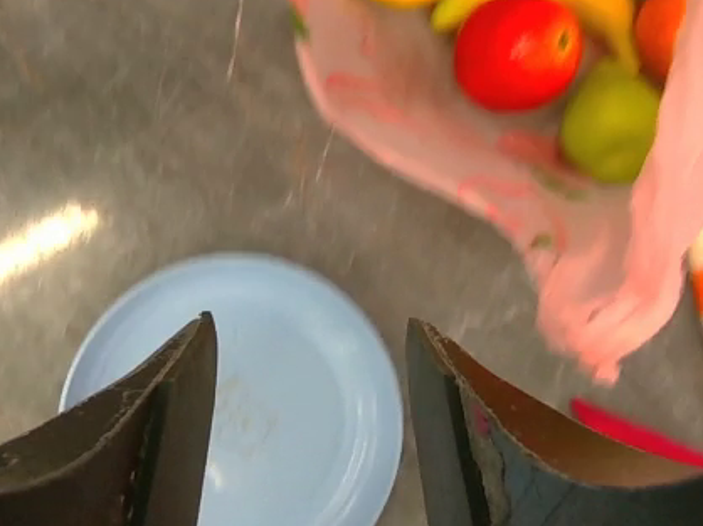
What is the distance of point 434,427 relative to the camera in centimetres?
11.8

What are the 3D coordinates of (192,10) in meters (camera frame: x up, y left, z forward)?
(0.170, 0.107, 0.432)

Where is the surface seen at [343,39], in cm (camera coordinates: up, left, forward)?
(13.9, 0.5, 40.5)

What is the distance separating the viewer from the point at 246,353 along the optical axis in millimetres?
409

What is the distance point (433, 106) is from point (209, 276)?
19.7cm

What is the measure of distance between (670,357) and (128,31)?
1.447ft

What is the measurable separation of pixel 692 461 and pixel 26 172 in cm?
47.9

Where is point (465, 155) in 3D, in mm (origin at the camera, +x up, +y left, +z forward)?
(66, -69, 403)

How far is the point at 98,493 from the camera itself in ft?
0.227

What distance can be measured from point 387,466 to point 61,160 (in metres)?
0.277

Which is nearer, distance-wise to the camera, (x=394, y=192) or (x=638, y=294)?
(x=638, y=294)

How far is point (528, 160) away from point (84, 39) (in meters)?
0.309

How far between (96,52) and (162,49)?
4.2 cm

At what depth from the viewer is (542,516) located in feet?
0.209

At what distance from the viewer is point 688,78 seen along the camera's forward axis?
0.943 ft

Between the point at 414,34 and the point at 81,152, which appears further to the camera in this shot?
the point at 414,34

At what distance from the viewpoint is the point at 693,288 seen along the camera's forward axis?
1.604 feet

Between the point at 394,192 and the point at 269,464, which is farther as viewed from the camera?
the point at 394,192

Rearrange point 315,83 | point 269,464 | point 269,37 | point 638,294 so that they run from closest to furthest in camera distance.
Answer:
point 638,294 < point 315,83 < point 269,464 < point 269,37

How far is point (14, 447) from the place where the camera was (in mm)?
80

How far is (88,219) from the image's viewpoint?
0.401m

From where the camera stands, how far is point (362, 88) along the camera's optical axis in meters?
0.403

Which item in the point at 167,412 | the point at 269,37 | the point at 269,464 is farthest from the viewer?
the point at 269,37
